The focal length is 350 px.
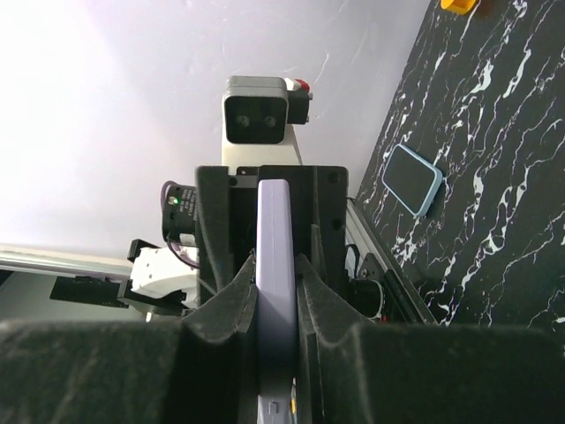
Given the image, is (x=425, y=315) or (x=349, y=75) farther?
(x=349, y=75)

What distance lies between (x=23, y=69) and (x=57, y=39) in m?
0.09

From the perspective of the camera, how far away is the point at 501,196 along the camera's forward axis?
38.0cm

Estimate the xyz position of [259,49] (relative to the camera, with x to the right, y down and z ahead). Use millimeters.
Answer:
(-44, -317, 659)

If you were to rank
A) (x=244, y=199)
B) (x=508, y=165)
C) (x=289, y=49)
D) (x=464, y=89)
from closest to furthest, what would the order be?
(x=244, y=199) → (x=508, y=165) → (x=464, y=89) → (x=289, y=49)

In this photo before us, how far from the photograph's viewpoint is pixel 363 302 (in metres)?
0.56

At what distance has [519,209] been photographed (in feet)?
1.16

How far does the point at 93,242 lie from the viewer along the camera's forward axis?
0.83 meters

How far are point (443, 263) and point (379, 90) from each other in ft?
1.34

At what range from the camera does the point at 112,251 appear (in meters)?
0.85

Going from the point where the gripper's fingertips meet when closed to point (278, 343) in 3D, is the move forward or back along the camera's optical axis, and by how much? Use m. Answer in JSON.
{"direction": "back", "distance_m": 0.055}

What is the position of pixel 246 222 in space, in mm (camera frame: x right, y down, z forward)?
(-25, 5, 243)

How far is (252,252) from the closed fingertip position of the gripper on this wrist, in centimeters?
8.3

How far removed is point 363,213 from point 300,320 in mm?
668

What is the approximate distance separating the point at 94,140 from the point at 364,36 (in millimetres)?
584

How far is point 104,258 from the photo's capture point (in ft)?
2.80

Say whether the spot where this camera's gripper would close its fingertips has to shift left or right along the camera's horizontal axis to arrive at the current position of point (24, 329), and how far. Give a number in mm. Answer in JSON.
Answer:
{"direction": "left", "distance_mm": 24}

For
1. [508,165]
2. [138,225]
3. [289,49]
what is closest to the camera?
[508,165]

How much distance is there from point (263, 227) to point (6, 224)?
925 millimetres

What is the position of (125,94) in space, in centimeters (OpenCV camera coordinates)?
(-31.0, -23.9, 67.8)

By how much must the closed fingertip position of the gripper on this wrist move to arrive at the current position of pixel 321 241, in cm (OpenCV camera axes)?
(2.5, -0.4, 6.1)

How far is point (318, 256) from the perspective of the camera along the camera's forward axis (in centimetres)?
20.6

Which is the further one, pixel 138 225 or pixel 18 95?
pixel 138 225

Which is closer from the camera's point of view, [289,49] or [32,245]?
[289,49]

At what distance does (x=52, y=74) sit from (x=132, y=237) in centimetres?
37.6

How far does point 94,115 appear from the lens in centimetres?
69.2

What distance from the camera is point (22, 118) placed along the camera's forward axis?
684mm
